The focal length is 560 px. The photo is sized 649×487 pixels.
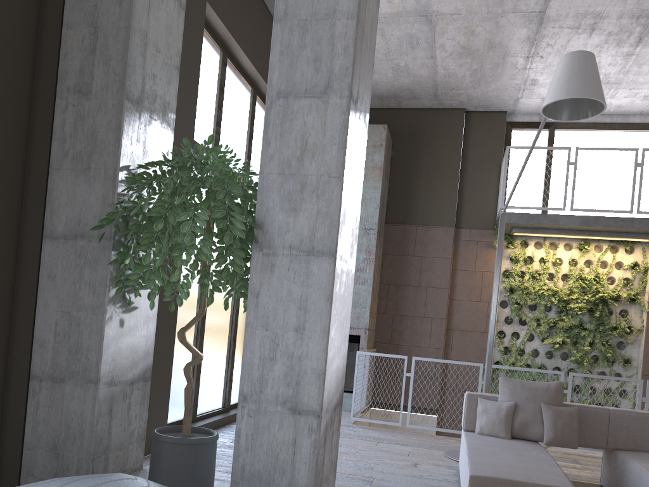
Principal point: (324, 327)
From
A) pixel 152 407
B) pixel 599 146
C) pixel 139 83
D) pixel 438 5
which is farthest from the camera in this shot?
pixel 599 146

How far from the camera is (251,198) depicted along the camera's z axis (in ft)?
9.17

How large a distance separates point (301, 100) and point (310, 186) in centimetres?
41

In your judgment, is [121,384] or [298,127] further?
[121,384]

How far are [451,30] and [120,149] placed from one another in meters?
5.66

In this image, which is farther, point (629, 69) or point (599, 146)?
point (599, 146)

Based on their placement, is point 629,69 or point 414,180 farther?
point 414,180

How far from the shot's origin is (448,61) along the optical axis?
7.74 meters

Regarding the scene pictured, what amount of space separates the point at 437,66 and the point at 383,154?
1.45 meters

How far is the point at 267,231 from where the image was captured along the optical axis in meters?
2.59

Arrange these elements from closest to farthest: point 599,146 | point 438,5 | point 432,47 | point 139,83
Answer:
point 139,83 < point 438,5 < point 432,47 < point 599,146

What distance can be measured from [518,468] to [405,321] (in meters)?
5.64

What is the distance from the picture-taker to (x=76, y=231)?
281cm

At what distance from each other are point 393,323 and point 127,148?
274 inches

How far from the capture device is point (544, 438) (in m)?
4.74

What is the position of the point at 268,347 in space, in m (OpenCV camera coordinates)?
(-0.26, 0.09, 2.57)

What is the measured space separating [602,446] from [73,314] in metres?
4.44

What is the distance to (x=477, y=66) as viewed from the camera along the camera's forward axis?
7.79 meters

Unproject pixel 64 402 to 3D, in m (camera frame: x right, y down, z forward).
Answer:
(-1.31, 0.38, 2.81)

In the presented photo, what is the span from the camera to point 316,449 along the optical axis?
8.23ft

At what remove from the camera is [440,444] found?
676 cm

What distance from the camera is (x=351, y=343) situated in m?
8.88

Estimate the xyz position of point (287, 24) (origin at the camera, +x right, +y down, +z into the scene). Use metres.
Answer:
(-0.17, -1.41, 2.59)
